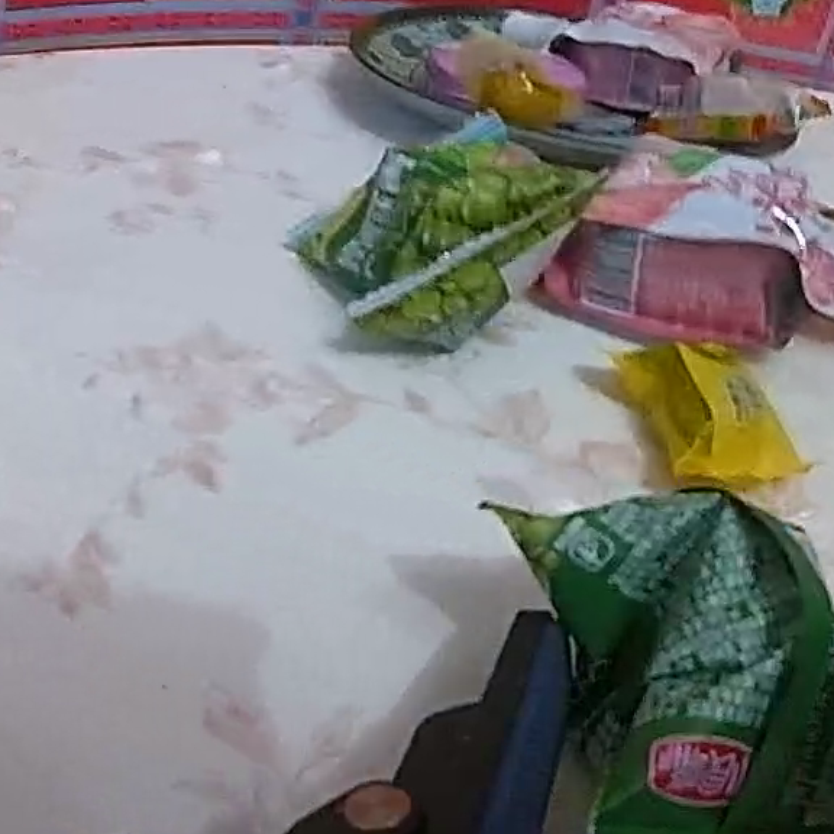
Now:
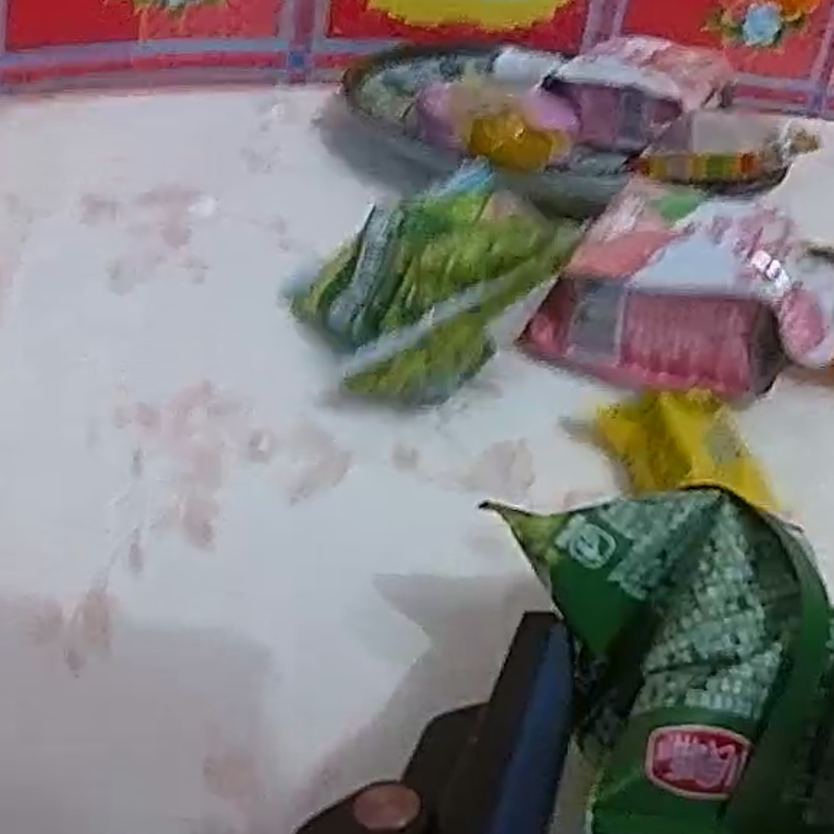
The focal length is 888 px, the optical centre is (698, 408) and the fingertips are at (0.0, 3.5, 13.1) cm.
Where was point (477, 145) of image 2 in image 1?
[488, 99]
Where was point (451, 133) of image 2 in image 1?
[460, 89]
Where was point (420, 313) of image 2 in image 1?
[435, 255]
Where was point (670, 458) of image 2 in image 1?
[690, 406]
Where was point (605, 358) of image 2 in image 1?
[620, 310]
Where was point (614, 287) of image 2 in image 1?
[630, 235]
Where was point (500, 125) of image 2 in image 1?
[511, 80]
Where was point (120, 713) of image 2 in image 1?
[118, 664]
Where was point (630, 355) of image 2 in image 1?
[644, 308]
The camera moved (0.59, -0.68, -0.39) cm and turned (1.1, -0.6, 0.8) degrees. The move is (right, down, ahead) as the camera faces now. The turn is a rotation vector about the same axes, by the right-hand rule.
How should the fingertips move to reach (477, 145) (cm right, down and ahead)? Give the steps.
In image 1: (488, 99)
Lens distortion: too large to triangulate
Depth by eye ≈ 26.9 cm
Right of the camera ≈ -7.1 cm
Down from the camera ≈ -8.4 cm
Offset = (right, down, depth) − fingertips = (-7.1, -8.4, 26.9) − (0.0, 3.5, 13.1) = (-7.1, -11.9, 13.8) cm
Would the fingertips close on that exact spot? no
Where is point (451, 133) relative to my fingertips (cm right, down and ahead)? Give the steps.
In image 1: (460, 89)
Lens distortion: too large to triangulate
Depth by eye ≈ 27.5 cm
Right of the camera ≈ -8.2 cm
Down from the camera ≈ -9.1 cm
Offset = (right, down, depth) − fingertips = (-8.2, -9.1, 27.5) − (0.0, 3.5, 13.1) = (-8.2, -12.6, 14.4) cm
Would the fingertips close on that exact spot? no
